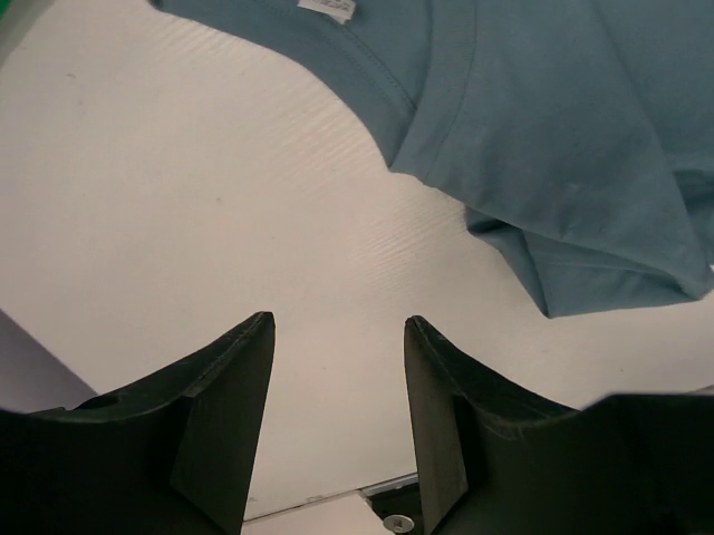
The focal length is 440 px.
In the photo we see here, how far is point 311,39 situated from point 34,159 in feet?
0.649

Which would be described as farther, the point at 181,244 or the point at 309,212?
the point at 181,244

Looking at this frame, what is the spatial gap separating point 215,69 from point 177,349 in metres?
0.215

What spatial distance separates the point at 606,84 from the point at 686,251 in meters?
0.093

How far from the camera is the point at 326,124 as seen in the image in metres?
0.245

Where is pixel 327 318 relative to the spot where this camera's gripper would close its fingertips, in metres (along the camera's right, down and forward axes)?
(-0.012, 0.015, 0.164)

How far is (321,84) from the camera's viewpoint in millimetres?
234

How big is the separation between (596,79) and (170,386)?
0.780 feet

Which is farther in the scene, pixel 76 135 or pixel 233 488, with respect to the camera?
pixel 76 135

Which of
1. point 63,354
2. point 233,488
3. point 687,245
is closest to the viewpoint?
point 233,488

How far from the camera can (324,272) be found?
0.967ft

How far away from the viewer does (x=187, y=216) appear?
11.22 inches

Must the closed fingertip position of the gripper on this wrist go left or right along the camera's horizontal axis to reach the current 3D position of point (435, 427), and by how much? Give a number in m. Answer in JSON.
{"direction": "right", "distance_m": 0.023}

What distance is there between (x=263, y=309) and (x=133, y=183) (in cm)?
12.0

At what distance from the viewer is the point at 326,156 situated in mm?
254

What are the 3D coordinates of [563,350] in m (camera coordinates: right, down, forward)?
(0.149, 0.053, 0.304)

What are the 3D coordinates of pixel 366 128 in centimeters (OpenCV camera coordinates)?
(0.8, -8.2, 24.4)

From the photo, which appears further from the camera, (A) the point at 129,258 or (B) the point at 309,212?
(A) the point at 129,258

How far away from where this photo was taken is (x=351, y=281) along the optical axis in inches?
11.65

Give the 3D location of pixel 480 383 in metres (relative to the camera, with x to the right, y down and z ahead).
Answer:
(0.025, 0.022, 0.086)

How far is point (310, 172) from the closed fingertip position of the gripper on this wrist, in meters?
0.137

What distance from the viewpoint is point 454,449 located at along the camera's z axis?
75 millimetres

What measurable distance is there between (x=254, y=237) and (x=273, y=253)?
0.053 ft

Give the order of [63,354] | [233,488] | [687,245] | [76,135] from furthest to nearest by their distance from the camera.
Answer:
1. [63,354]
2. [76,135]
3. [687,245]
4. [233,488]

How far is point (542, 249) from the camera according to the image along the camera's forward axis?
0.243 meters

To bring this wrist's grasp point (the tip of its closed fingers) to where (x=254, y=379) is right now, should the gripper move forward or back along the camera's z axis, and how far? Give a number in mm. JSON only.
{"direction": "back", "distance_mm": 25}

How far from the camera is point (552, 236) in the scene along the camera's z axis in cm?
23.4
